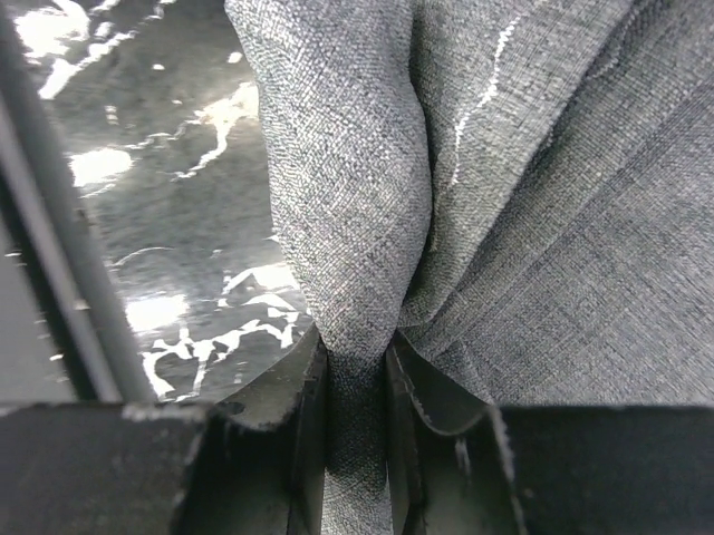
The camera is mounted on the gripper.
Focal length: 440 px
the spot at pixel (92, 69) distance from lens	15.9 cm
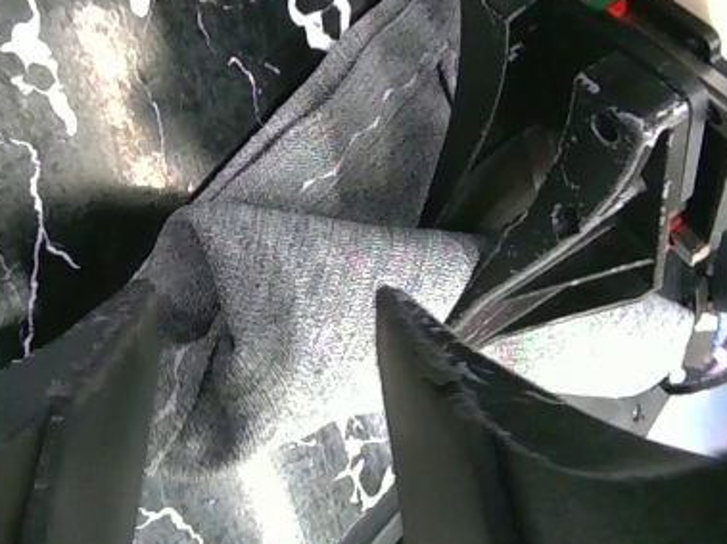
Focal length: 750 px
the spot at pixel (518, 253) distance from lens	20.9 cm
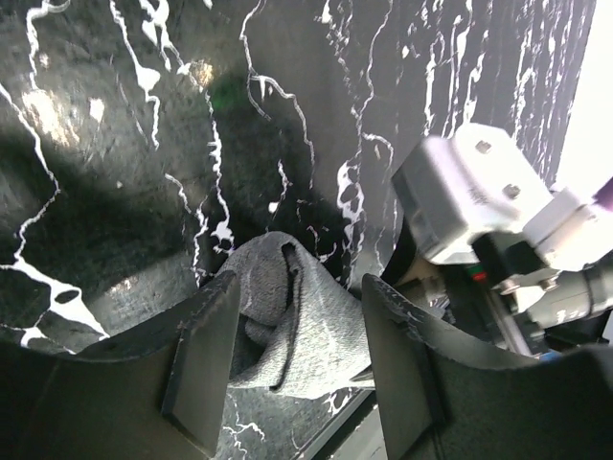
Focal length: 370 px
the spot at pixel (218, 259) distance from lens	17.5 cm
